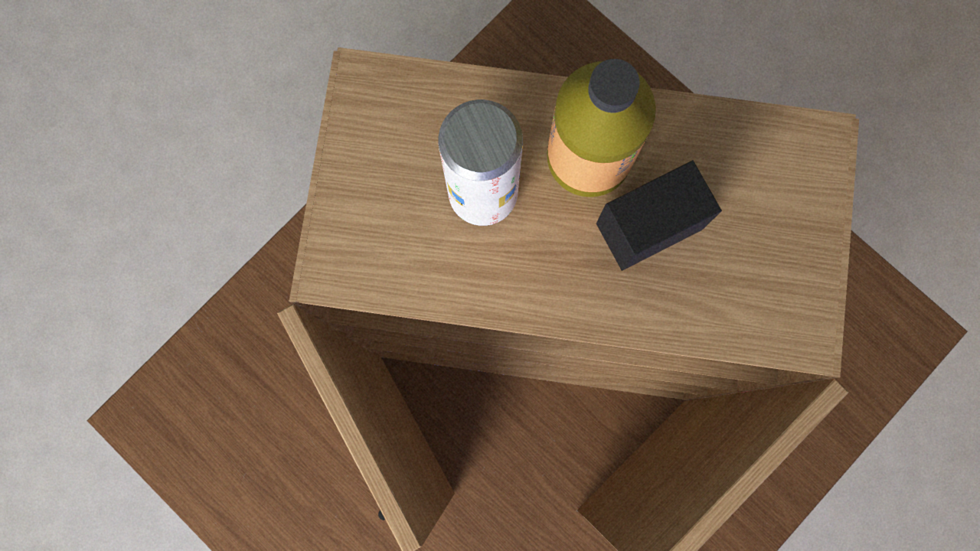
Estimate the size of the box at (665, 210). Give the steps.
Physical size ≈ 8.4 cm
Opposite edges: (605, 241), (709, 188)
Size in pixels = √((709 - 605)² + (241 - 188)²) = 117 px
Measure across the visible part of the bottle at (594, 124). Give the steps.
Physical size ≈ 6.3 cm
Opposite edges: (555, 105), (641, 148)
Size in pixels = √((641 - 555)² + (148 - 105)²) = 96 px
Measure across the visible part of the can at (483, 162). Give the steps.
Physical size ≈ 4.9 cm
Opposite edges: (442, 162), (520, 162)
Size in pixels = 520 - 442 = 78 px
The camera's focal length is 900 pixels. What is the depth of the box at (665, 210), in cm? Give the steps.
Depth = focal length · physical size / size in pixels = 900 · 8.4 / 117 = 64.6 cm
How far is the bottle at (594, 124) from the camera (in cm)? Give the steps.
Depth = focal length · physical size / size in pixels = 900 · 6.3 / 96 = 59.1 cm
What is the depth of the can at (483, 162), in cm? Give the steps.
Depth = focal length · physical size / size in pixels = 900 · 4.9 / 78 = 56.5 cm
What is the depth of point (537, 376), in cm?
120.3
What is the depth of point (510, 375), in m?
1.207
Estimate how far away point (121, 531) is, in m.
2.082
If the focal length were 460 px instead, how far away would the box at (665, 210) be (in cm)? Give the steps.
Depth = focal length · physical size / size in pixels = 460 · 8.4 / 117 = 33.0 cm
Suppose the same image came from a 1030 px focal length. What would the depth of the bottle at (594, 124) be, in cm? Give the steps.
Depth = focal length · physical size / size in pixels = 1030 · 6.3 / 96 = 67.6 cm
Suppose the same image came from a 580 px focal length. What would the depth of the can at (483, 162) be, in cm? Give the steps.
Depth = focal length · physical size / size in pixels = 580 · 4.9 / 78 = 36.4 cm
